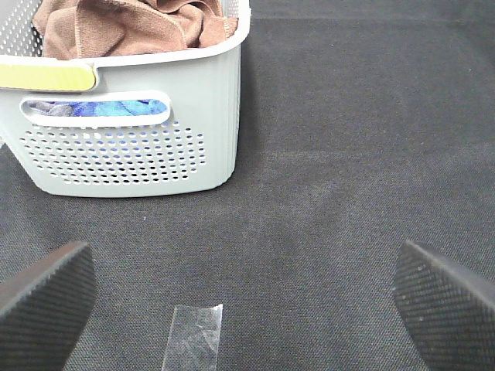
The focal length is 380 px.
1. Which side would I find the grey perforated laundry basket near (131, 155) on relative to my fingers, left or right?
Left
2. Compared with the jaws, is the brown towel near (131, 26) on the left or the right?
Left
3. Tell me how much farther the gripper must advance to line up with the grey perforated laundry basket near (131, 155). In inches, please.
Approx. 10.0in
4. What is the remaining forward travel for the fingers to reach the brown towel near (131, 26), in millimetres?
Approx. 379mm
